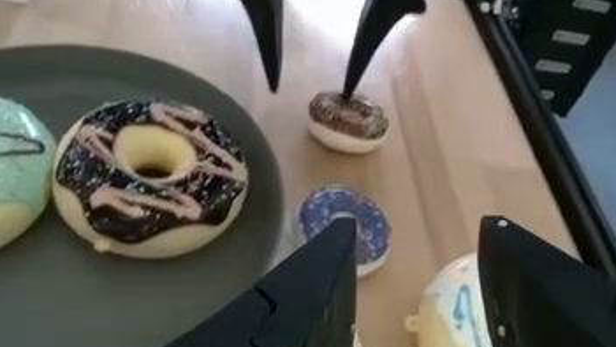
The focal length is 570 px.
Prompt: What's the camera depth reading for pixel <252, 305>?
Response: 71 millimeters

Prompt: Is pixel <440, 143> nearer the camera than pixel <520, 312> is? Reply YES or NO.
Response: NO

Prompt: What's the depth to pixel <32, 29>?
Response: 370 millimeters

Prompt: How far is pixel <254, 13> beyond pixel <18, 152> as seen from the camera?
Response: 52 millimeters

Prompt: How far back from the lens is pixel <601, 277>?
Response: 76 millimeters

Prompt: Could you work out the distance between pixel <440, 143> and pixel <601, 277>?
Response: 273 millimeters

